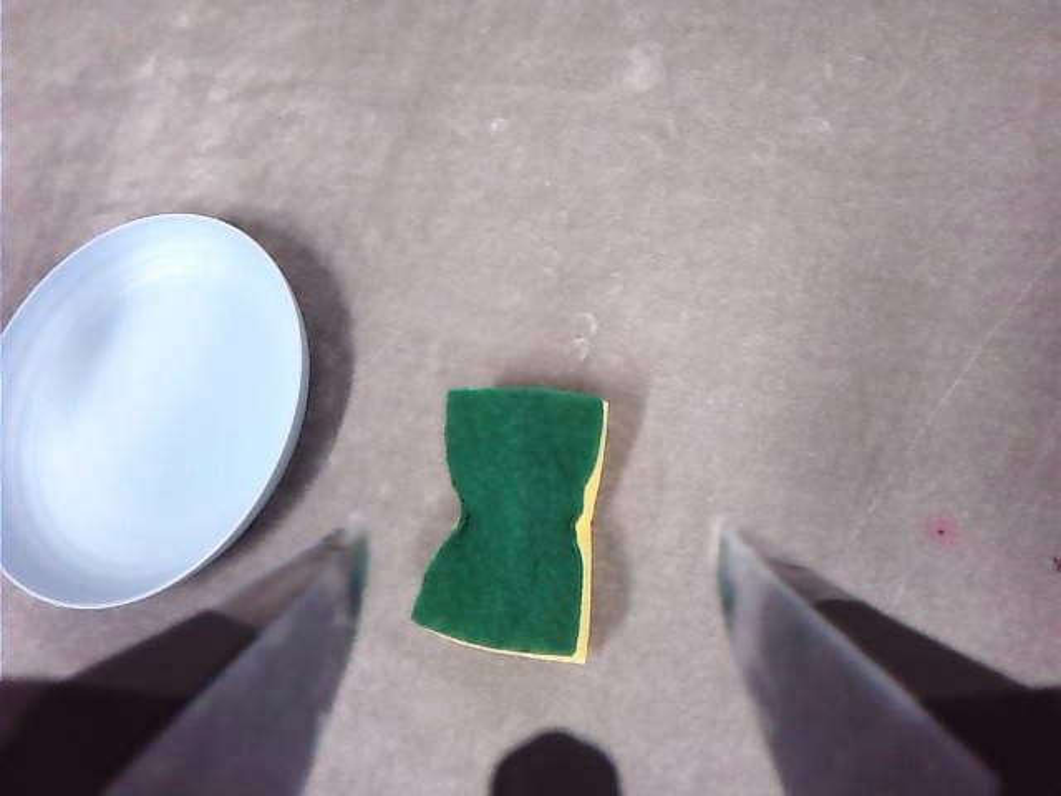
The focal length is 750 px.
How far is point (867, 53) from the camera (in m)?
0.33
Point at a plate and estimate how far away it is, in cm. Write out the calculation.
Location: (156, 364)
Opposite edges: (154, 216), (154, 592)
Size in the image = 592 - 216 = 376 px
Actual size ≈ 19.2 cm
Depth = focal length · actual size / size in the image = 750 · 19.2 / 376 = 38.3 cm
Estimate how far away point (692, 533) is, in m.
0.30
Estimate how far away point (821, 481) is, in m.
0.29
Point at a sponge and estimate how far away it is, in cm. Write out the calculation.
Location: (506, 584)
Opposite edges: (498, 651), (530, 389)
Size in the image = √((530 - 498)² + (651 - 389)²) = 264 px
Actual size ≈ 9.9 cm
Depth = focal length · actual size / size in the image = 750 · 9.9 / 264 = 28.1 cm
